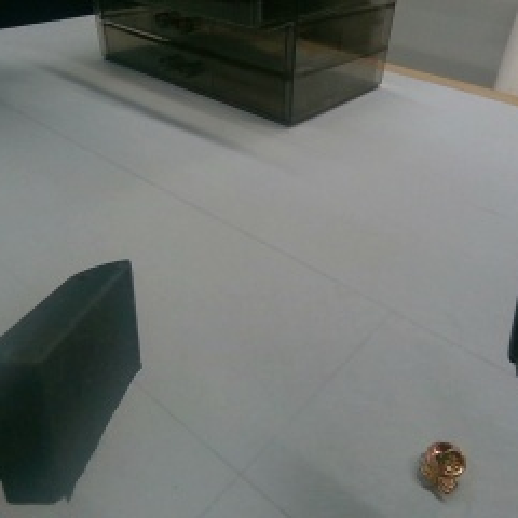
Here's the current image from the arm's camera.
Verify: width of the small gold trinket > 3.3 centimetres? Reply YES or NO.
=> NO
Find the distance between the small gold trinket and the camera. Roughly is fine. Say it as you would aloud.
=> Fourteen centimetres
